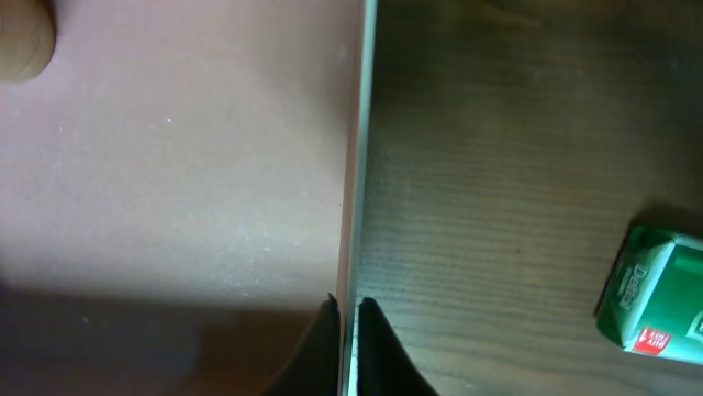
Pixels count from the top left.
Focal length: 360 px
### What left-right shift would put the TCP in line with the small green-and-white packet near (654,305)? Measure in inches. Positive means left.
-5.2

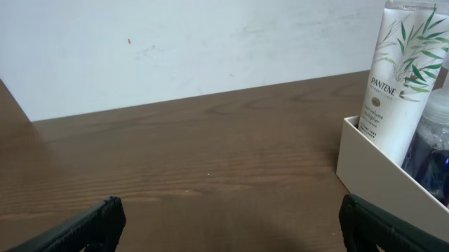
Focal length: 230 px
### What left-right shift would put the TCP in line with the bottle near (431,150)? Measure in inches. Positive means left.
-7.7

